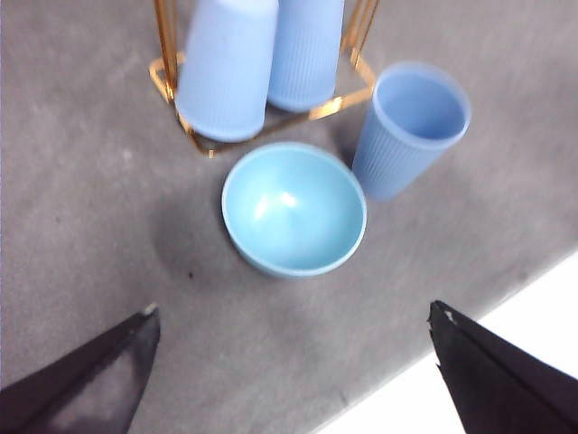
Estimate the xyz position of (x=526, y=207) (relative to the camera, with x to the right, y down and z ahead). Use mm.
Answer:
(251, -11, 450)

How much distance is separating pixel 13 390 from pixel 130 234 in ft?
0.973

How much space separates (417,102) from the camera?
0.375 metres

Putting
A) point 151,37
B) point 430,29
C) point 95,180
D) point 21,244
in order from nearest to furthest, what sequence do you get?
point 21,244 → point 95,180 → point 151,37 → point 430,29

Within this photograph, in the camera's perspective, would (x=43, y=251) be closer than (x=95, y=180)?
Yes

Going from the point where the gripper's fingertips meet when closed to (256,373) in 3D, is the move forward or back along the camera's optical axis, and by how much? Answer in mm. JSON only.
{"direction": "forward", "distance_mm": 202}

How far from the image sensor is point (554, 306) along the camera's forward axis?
1.309ft

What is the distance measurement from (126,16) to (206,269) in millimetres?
329

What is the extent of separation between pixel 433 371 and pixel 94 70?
0.446 meters

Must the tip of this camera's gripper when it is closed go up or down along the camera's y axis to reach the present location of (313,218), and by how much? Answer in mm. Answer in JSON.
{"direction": "up", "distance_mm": 29}

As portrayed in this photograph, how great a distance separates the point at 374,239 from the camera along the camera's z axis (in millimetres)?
399

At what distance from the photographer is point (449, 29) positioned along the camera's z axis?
0.572 m

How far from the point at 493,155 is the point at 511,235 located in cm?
10.4

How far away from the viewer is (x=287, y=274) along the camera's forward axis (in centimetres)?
30.6

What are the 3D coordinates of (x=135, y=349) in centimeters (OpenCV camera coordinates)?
(-4.1, 3.4, 10.5)

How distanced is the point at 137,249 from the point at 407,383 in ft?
0.836

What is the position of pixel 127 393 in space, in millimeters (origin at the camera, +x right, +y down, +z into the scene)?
(-42, 44, 103)

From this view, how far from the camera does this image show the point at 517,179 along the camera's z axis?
1.532 feet

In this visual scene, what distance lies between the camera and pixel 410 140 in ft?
1.068

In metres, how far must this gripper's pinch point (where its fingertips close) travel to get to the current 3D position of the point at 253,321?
0.230

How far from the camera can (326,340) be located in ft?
1.136

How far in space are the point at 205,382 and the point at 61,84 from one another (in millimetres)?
330

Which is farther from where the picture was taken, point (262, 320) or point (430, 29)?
point (430, 29)

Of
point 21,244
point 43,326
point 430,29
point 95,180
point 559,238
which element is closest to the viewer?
point 43,326

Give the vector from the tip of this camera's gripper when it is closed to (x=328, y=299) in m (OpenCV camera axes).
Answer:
(0.028, 0.043, 0.239)

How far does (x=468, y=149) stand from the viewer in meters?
0.476

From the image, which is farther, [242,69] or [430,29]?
[430,29]
